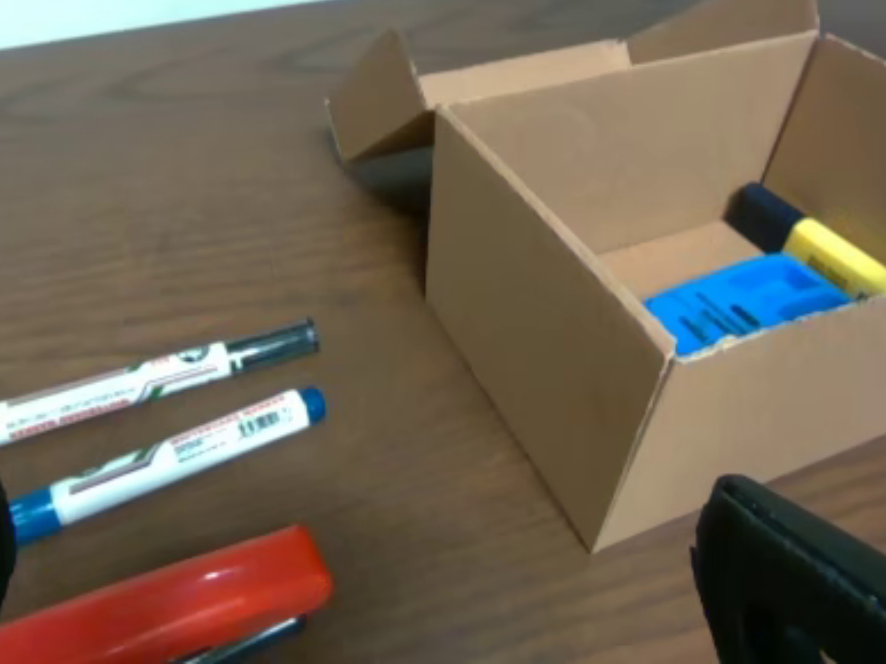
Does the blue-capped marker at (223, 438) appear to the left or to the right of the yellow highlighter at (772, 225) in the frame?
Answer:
Left
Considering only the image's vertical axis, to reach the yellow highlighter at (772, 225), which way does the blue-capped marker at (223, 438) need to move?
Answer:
Up
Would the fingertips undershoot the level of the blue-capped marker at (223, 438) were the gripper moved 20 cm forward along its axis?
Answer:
No
